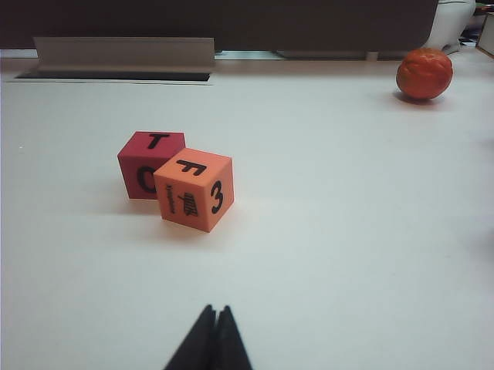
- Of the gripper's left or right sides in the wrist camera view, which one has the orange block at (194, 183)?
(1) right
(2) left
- 2
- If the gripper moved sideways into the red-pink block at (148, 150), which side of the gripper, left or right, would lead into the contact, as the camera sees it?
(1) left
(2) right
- 1
